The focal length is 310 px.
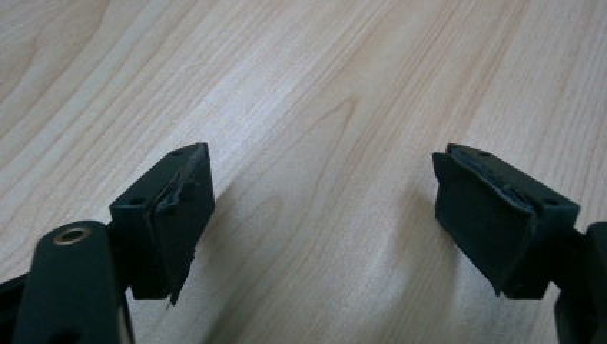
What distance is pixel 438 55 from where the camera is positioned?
13.0 cm

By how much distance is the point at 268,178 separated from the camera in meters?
0.105

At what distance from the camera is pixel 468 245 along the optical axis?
0.081 meters

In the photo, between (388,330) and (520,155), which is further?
(520,155)

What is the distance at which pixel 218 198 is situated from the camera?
10.3 centimetres

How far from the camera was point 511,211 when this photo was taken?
0.214 feet

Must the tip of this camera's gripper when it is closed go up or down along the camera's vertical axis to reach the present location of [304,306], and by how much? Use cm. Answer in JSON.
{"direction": "down", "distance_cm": 3.2}

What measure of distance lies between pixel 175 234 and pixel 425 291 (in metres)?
0.071

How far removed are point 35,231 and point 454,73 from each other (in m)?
0.160

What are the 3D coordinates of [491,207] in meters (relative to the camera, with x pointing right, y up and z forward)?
(0.044, -0.008, 0.071)

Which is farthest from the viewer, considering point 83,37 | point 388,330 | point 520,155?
point 83,37

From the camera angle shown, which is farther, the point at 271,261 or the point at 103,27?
the point at 103,27

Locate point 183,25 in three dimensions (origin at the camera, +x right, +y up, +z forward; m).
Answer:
(-0.052, 0.065, 0.137)

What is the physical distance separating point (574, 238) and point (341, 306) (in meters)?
0.057

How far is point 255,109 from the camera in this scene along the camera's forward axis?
0.386ft

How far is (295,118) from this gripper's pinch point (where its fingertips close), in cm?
3.0

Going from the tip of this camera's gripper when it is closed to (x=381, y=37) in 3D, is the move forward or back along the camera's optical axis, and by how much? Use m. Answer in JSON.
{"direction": "forward", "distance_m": 0.022}

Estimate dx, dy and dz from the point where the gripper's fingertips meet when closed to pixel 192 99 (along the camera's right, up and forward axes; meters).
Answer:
(-0.053, 0.034, 0.007)

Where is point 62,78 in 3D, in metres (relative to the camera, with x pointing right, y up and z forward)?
(-0.096, 0.037, 0.123)

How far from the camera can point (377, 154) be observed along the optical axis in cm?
11.0

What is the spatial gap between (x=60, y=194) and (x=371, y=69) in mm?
122

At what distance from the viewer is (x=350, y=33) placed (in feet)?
0.443

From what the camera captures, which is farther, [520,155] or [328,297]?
[520,155]

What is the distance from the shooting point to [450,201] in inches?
3.38

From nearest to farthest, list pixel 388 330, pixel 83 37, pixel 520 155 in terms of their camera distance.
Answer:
1. pixel 388 330
2. pixel 520 155
3. pixel 83 37

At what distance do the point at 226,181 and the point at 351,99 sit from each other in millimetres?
56

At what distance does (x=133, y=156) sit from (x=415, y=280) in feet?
0.333
